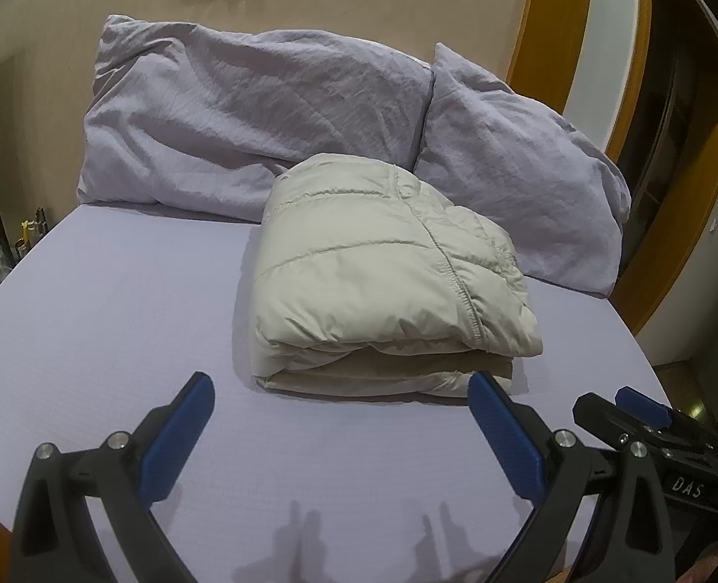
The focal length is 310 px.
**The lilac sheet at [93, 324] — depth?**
Maybe 22.2 cm.

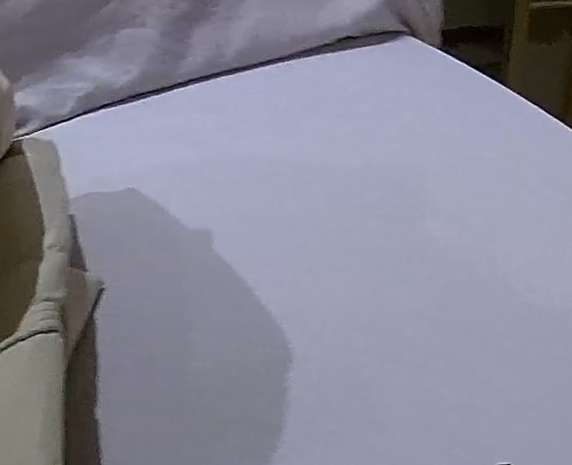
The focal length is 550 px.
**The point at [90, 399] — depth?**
Maybe 19.8 cm.

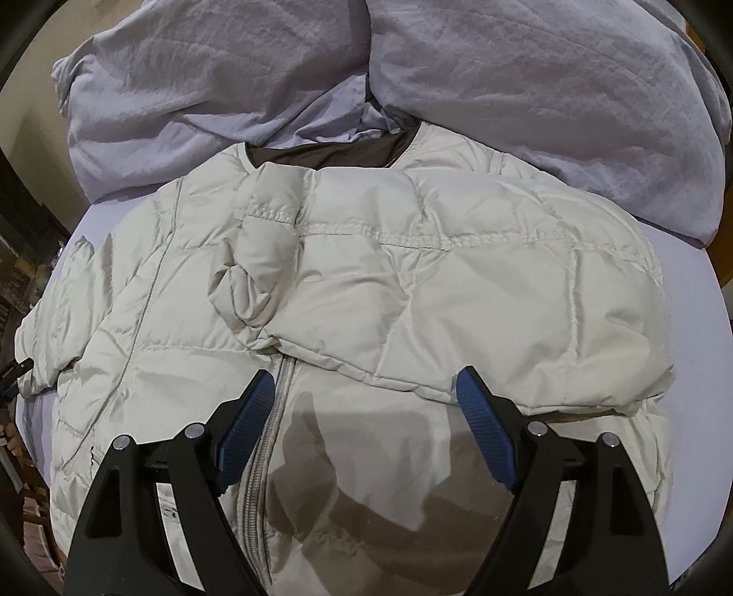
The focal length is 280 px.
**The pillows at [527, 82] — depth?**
Maybe 15.9 cm.

